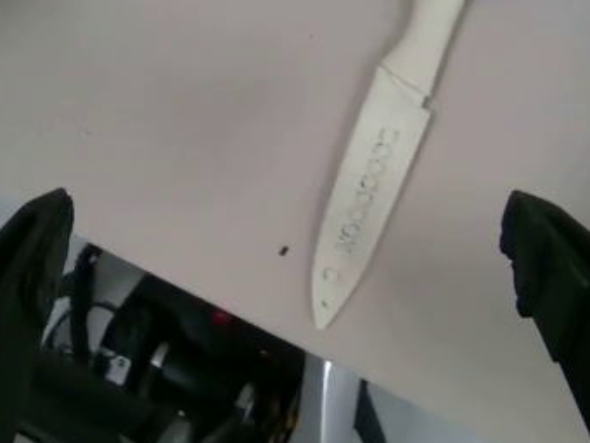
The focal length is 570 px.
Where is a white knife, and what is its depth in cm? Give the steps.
Position in the image: (395, 115)
Endpoints: (363, 103), (424, 126)
Size in the image = √((424 − 363)² + (126 − 103)²) = 65 px
Physical size ≈ 2.8 cm
Depth = focal length × physical size ÷ size in the image = 570 × 2.8 ÷ 65 = 24.6 cm
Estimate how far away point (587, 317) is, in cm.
9.1
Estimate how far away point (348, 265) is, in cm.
25.4
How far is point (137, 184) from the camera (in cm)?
27.9
